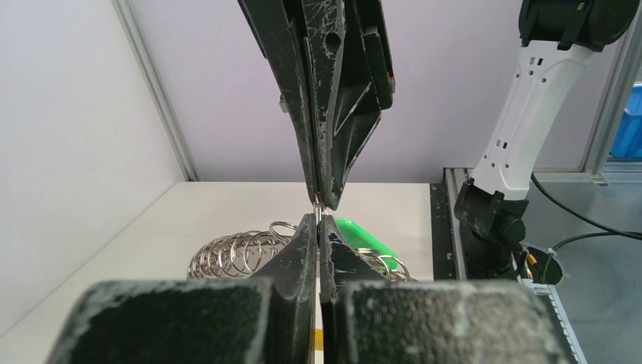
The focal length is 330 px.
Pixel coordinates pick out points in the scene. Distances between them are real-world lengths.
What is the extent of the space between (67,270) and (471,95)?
2.994 feet

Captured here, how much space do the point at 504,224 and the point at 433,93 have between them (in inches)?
14.66

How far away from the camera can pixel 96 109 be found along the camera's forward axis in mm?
707

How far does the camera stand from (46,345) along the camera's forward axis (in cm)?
52.3

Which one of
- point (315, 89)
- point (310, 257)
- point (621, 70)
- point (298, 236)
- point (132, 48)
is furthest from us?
point (132, 48)

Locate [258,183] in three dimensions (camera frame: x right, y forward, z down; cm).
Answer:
(-17.3, 87.1, -0.2)

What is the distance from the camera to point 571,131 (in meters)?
0.68

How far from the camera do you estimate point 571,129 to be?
2.209 feet

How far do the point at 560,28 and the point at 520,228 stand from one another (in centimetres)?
25.0

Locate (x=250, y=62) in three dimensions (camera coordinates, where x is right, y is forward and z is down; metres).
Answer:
(-0.175, 0.774, -0.290)

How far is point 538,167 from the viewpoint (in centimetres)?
72.9

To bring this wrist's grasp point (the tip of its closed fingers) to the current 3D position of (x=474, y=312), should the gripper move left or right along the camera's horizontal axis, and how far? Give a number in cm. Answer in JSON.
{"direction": "right", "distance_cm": 1.7}

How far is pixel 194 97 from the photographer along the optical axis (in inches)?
33.77

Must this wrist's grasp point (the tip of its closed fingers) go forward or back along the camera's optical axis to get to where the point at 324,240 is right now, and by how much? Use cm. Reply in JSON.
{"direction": "back", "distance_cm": 3.7}

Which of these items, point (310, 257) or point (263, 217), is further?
point (263, 217)

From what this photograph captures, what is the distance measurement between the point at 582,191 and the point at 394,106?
0.42 metres

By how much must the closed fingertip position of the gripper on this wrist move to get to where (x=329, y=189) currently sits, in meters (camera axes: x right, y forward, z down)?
(0.005, 0.012, -0.015)

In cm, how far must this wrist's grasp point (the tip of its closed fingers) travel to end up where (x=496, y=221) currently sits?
37.5

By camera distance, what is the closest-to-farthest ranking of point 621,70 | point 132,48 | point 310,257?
1. point 310,257
2. point 621,70
3. point 132,48

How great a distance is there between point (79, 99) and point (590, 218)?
1023mm

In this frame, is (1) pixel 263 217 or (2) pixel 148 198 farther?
(2) pixel 148 198

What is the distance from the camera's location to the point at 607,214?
1.923ft

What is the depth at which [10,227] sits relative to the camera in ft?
1.85

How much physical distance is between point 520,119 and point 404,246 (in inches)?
11.43

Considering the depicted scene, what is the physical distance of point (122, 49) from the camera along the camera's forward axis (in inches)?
30.05

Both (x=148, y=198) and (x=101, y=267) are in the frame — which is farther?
(x=148, y=198)

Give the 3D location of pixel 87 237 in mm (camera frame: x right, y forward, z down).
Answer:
(-507, 694, 114)
